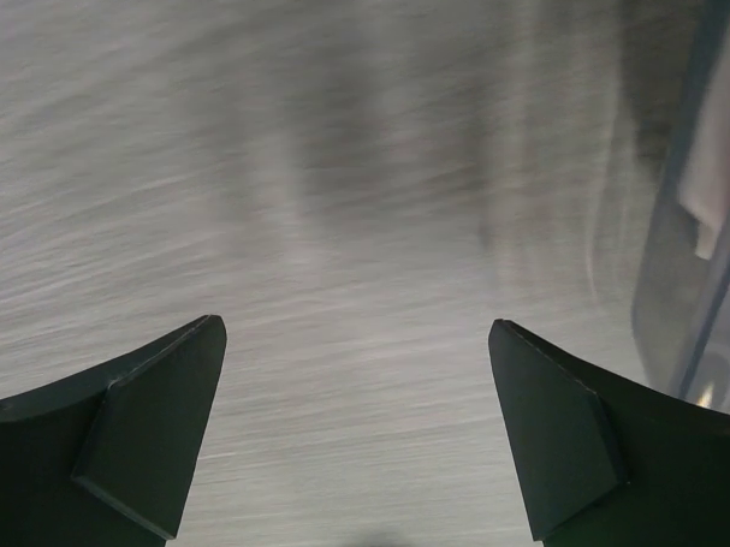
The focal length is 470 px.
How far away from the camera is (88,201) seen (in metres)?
0.183

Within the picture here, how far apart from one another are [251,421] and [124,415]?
15.5cm

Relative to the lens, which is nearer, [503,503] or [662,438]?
[662,438]

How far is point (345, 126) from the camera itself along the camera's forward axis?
0.516ft

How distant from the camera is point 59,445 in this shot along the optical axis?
7.0cm

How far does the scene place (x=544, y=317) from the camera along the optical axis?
0.607 ft

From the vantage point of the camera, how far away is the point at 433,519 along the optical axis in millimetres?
257

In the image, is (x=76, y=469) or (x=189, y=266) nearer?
(x=76, y=469)

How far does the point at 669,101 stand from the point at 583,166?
0.029m

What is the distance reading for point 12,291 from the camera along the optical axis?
21.1cm

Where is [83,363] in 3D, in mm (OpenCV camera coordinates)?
(-138, 44, 229)

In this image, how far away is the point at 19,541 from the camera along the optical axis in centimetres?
6.7

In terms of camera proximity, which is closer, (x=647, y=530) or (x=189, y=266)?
(x=647, y=530)

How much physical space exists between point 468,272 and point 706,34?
10.0 cm

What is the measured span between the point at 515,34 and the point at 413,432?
0.564ft

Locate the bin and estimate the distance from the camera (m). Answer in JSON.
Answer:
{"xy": [698, 224], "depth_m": 0.159}

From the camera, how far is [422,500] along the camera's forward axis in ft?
0.821

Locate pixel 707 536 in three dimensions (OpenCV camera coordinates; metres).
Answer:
(0.044, 0.034, 0.061)
